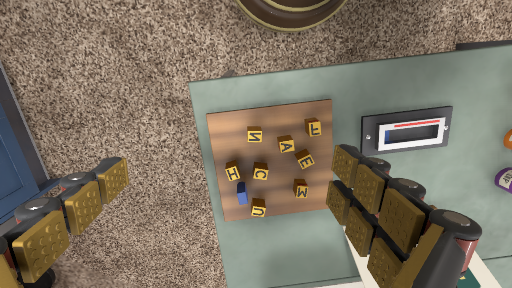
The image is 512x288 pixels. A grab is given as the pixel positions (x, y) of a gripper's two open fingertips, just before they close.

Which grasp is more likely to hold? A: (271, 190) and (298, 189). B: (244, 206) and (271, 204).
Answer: B

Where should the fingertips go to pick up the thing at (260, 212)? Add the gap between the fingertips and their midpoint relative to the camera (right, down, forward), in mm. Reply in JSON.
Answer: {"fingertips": [[254, 216], [262, 191]], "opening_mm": 53, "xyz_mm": [4, 105, 440]}

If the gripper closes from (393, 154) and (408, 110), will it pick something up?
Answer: Yes

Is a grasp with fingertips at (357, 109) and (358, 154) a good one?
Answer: No

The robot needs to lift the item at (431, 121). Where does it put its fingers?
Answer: [[405, 152], [409, 112]]

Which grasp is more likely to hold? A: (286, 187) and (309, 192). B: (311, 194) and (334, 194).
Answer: A

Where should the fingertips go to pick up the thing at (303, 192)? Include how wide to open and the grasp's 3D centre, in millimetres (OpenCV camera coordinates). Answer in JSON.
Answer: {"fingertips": [[287, 186], [310, 187]], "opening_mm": 41, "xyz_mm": [74, 74, 433]}

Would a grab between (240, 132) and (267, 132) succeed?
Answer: Yes

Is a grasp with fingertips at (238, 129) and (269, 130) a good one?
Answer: Yes

